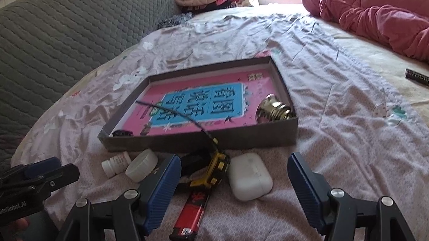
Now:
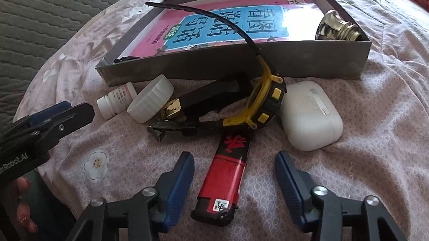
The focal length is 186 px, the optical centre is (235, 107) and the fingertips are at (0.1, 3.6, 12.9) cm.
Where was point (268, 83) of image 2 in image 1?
[216, 159]
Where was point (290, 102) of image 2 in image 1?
[234, 169]
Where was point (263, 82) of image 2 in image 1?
[213, 158]
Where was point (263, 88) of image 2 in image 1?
[213, 162]
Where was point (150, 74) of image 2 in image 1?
[140, 146]
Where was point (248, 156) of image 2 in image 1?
[206, 205]
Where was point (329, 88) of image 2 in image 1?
[266, 155]
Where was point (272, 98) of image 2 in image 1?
[218, 169]
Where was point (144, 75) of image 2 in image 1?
[136, 146]
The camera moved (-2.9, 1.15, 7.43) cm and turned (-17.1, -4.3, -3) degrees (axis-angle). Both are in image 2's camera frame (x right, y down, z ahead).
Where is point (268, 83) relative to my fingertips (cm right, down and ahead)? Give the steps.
In image 1: (216, 159)
Lens distortion: small
Without the rotation = (216, 159) rotated by (17.1, 4.3, 3) degrees = (229, 101)
Shift in x = 229 − 268 = -39 px
Pixels from centre = 229 − 235 = -6 px
Depth = (focal length × move right − pixels from centre × move ahead) / shift = (186 × (-2.9) − (-6) × 7.43) / (-39) = (-539.4 − (-44.58)) / (-39) = -494.82 / (-39) = 12.7 cm
Right of the camera = (x − centre x) × depth / focal length = (268 − 235) × 12.7 / 186 = 2.3 cm
Down from the camera = (y − centre y) × depth / focal length = (83 − 107) × 12.7 / 186 = -1.6 cm
Offset = (right, down, depth) − fingertips = (2.3, -1.6, 12.7) − (0.1, 3.6, 12.9) = (2.2, -5.2, -0.2) cm
Would the fingertips close on that exact spot? no
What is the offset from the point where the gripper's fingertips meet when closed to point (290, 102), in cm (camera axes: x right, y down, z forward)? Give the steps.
In image 1: (234, 169)
Lens distortion: small
Without the rotation = (234, 169) rotated by (17.1, 4.3, 3) degrees = (246, 112)
Shift in x = 246 − 290 = -44 px
Pixels from centre = 246 − 235 = 11 px
Depth = (focal length × move right − pixels from centre × move ahead) / shift = (186 × (-2.9) − 11 × 7.43) / (-44) = (-539.4 − 81.73) / (-44) = -621.13 / (-44) = 14.1 cm
Right of the camera = (x − centre x) × depth / focal length = (290 − 235) × 14.1 / 186 = 4.2 cm
Down from the camera = (y − centre y) × depth / focal length = (102 − 107) × 14.1 / 186 = -0.4 cm
Offset = (right, down, depth) − fingertips = (4.2, -0.4, 14.1) − (0.1, 3.6, 12.9) = (4.1, -4.0, 1.2) cm
Would the fingertips close on that exact spot? no
